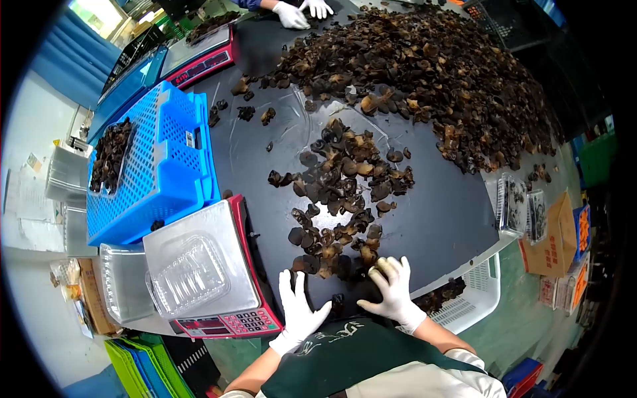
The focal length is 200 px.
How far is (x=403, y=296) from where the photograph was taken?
358 mm

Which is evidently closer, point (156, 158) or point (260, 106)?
point (156, 158)

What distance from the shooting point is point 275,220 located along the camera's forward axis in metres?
0.458

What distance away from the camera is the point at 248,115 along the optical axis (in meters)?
0.501

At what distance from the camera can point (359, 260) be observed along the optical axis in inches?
16.39

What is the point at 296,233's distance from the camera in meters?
0.444

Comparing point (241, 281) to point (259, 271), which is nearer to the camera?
point (241, 281)

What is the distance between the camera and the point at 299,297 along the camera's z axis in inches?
14.41

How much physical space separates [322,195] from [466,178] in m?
0.380

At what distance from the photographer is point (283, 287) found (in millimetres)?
395

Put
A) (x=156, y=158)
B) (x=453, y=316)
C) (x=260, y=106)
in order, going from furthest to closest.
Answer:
(x=453, y=316)
(x=260, y=106)
(x=156, y=158)

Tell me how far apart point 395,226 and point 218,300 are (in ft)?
1.330

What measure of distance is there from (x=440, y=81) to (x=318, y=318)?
0.642 meters

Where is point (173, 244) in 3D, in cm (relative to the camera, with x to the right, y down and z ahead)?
(-30.3, 9.4, 36.7)

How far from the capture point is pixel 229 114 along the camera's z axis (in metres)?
0.527

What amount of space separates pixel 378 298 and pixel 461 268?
0.766 feet

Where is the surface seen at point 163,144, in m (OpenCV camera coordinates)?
(-0.322, -0.125, 0.349)

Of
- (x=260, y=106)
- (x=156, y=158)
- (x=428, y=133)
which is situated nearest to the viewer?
(x=156, y=158)

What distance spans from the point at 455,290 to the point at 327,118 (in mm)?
970

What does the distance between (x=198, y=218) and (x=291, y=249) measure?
0.690 ft

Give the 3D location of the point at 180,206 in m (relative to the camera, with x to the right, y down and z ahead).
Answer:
(-0.334, 0.012, 0.445)

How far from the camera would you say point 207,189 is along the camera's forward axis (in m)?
0.470

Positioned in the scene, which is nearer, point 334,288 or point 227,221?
point 227,221
